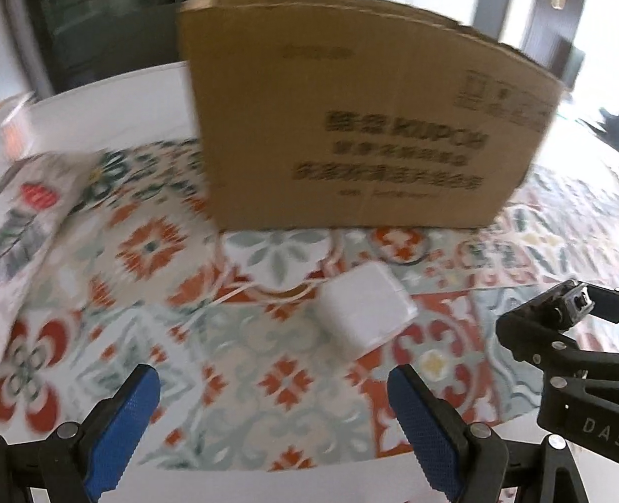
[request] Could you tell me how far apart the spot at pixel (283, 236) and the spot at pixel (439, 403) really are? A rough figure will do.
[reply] I get 6 in.
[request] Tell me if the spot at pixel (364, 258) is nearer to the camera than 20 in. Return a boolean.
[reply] True
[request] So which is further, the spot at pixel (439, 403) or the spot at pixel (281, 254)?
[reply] The spot at pixel (281, 254) lies farther out.
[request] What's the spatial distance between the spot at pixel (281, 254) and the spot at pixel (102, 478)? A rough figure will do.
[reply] Close to 7 in.
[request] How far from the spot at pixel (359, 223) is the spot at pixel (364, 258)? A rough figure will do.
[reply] Estimated: 1 in.
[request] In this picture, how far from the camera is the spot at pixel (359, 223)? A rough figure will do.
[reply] It's 9 in away.
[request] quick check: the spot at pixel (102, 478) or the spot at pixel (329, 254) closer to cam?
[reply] Should be the spot at pixel (102, 478).
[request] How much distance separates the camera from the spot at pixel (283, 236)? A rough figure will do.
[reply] The spot at pixel (283, 236) sits about 8 in away.
